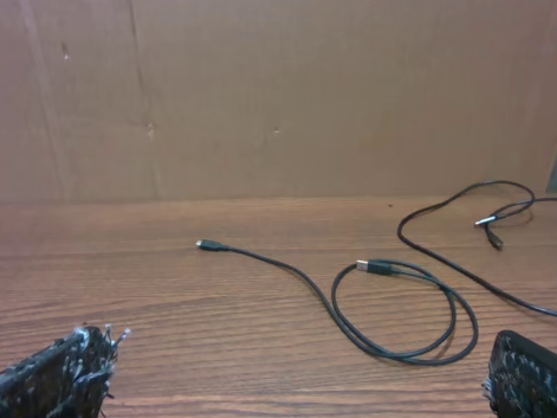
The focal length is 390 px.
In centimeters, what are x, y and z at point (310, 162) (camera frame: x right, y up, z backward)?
(5.3, 7.5, -62.1)

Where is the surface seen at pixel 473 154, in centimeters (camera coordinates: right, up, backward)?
(32.5, 9.1, -61.5)

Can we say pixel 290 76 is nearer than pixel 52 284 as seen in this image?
No

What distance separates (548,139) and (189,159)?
590 millimetres

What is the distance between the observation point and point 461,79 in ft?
1.858

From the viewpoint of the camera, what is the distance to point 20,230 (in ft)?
1.826

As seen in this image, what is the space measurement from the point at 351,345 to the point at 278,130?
0.361 meters

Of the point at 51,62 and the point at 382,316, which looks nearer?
the point at 382,316

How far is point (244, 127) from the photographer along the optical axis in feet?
1.959

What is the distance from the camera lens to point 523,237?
502 mm

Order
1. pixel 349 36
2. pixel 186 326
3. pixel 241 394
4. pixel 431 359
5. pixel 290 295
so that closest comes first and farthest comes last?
pixel 241 394 → pixel 431 359 → pixel 186 326 → pixel 290 295 → pixel 349 36

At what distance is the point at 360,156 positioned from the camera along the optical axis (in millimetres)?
616

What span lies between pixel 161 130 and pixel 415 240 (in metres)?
0.408

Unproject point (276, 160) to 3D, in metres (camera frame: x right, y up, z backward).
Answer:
(-0.002, 0.078, -0.619)

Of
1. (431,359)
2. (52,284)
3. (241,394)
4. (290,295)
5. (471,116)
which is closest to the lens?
(241,394)

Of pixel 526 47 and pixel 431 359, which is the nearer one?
pixel 431 359

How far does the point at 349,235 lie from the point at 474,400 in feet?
0.879

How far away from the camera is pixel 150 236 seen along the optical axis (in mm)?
532

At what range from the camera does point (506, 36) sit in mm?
539

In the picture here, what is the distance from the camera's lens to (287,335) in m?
0.355

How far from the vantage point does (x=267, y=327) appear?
1.200 feet

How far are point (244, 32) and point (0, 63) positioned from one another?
344mm

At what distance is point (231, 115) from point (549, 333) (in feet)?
1.590
